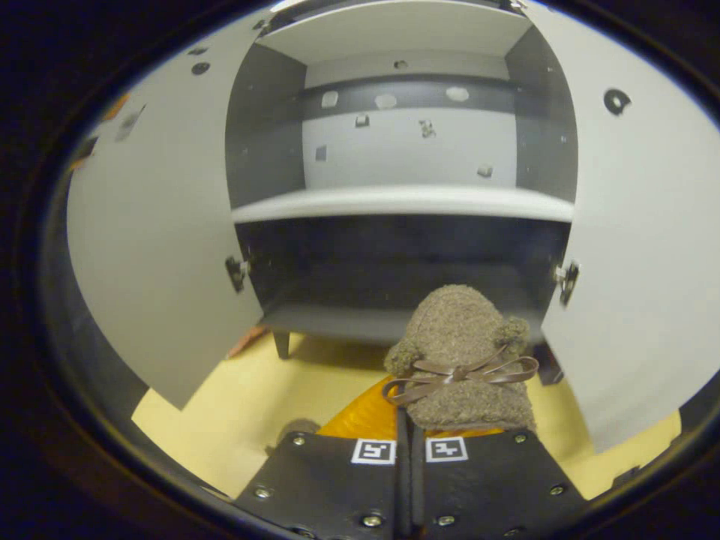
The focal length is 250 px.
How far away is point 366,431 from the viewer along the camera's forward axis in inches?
3.11

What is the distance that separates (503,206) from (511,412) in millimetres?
257

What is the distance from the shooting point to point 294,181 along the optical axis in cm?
51.8

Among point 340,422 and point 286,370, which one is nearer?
point 340,422

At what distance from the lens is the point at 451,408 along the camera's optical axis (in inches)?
3.37

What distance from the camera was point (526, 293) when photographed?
13.40 inches

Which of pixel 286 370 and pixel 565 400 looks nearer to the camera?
pixel 565 400

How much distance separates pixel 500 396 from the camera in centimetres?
8.5

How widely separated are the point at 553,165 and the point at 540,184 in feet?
0.208

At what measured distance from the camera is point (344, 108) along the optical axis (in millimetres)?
451

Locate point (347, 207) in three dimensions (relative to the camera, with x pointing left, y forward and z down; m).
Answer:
(0.018, 0.296, -0.089)

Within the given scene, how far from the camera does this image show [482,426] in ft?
0.237

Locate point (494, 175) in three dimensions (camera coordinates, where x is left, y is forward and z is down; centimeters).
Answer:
(-29.2, 44.2, -25.0)

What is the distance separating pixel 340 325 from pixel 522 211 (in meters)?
0.301

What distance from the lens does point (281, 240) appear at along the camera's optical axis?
1.489 ft

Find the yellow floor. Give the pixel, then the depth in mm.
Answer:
[249,397], 341 mm

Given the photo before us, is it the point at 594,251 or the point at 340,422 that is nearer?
the point at 340,422

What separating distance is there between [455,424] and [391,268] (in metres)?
0.428

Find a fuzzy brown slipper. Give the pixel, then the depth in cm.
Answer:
(463, 359), 11.7 cm
